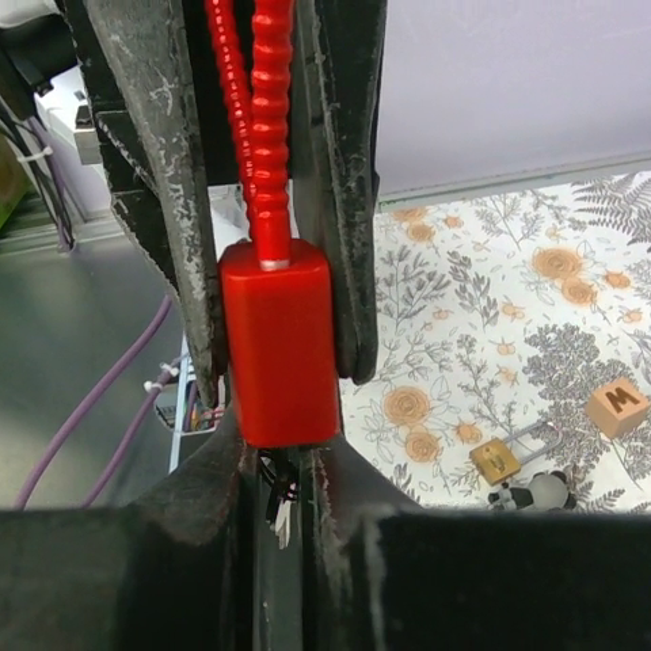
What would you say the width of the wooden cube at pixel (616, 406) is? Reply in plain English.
That'd be about 4.1 cm.

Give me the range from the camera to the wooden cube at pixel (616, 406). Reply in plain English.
About 43.8 cm.

